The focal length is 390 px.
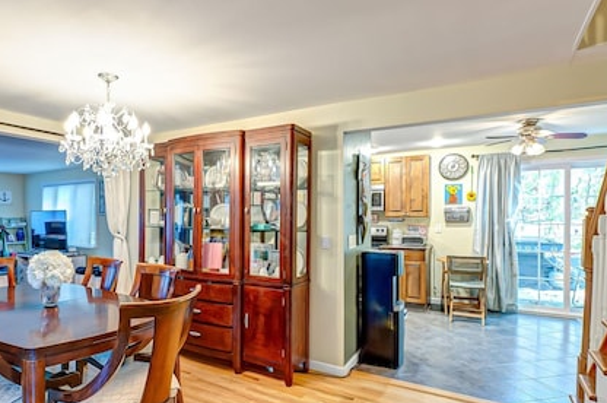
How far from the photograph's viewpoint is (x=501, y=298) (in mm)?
5933

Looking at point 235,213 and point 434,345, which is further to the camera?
point 434,345

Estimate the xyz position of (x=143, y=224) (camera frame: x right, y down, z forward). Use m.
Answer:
(-1.74, 0.25, 3.97)

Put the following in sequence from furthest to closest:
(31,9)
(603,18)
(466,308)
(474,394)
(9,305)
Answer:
1. (466,308)
2. (474,394)
3. (603,18)
4. (9,305)
5. (31,9)

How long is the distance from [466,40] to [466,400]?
8.12ft

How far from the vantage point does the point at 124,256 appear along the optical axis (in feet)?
13.9

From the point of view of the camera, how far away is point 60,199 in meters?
7.38

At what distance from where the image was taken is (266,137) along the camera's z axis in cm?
331

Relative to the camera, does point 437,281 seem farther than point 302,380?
Yes

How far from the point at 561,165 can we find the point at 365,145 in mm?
3626

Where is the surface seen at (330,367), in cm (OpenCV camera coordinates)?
(21, 145, 337)

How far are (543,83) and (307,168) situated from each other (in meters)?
1.72

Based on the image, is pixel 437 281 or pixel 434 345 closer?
pixel 434 345

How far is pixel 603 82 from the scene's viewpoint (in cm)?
276

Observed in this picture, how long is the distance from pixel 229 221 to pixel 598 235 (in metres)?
2.45

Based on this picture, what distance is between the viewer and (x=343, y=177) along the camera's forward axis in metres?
3.46

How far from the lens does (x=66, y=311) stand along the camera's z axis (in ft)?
6.79

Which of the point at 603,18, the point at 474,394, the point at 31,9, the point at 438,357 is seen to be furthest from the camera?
the point at 438,357

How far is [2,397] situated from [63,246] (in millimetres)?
6214

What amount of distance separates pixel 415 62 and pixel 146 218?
2928 millimetres

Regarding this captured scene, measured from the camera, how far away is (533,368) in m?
3.82

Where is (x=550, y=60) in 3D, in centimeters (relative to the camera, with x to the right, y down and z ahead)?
(150, -86, 276)

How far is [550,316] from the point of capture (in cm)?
588
